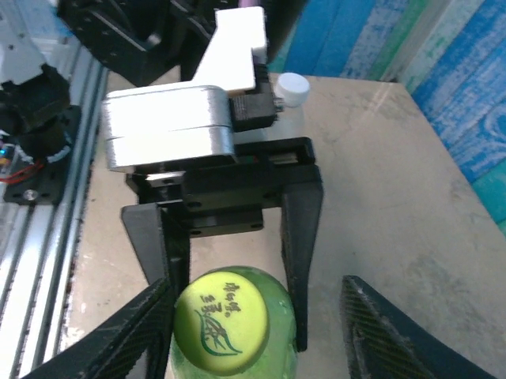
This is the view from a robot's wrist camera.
[request] Suppose a lens blur is added that grows stronger with distance from the camera. Which of the yellow-green cap at <223, 320> or the white cap at <292, 88> would be less blurred?
[reply] the yellow-green cap
[request] Judging sizes from this photo as if everything were the same distance away, would you overestimate or underestimate the size of the yellow-green cap at <223, 320> relative to the white cap at <292, 88>?
[reply] overestimate
